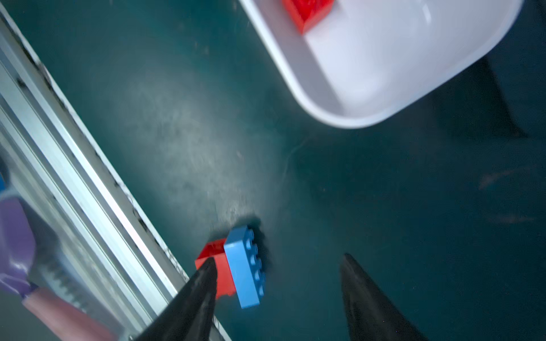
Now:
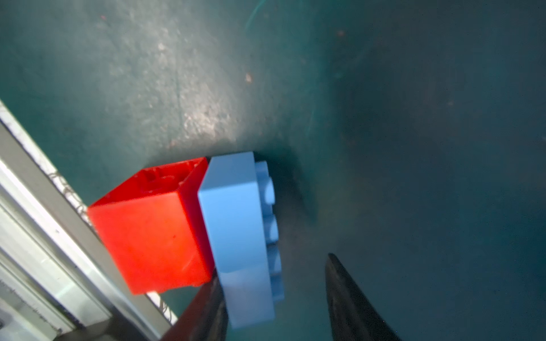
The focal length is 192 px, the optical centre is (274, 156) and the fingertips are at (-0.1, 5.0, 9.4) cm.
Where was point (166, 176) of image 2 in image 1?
[217, 246]
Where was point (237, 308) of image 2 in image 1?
[242, 298]
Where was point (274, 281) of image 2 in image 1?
[259, 283]
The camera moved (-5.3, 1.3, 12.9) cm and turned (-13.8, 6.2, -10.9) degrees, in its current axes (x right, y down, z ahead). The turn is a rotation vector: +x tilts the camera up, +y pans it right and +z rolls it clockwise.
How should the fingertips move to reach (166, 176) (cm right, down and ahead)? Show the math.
Same point in image 1: (217, 246)
Lens distortion: small, but non-square pixels can throw off triangulation
Estimated depth ≈ 8.5 cm
Right of the camera = (x - centre x) · depth / focal length = (166 - 274) · 8.5 / 192 = -4.8 cm
Down from the camera = (y - centre y) · depth / focal length = (176 - 156) · 8.5 / 192 = 0.9 cm
Offset = (right, down, depth) - fingertips = (-4.8, 0.9, 8.5) - (-0.1, 5.0, 9.4) = (-4.7, -4.1, -0.9) cm
Between the fingers? no
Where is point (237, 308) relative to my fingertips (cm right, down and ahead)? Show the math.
Same point in image 1: (242, 298)
Lens distortion: small, but non-square pixels can throw off triangulation
Estimated depth ≈ 7.5 cm
Right of the camera ≈ -1.5 cm
Down from the camera ≈ 5.6 cm
Offset = (right, down, depth) - fingertips = (-1.5, 5.6, 7.5) - (-0.1, 5.0, 9.4) = (-1.4, 0.6, -1.9) cm
Between the fingers? yes
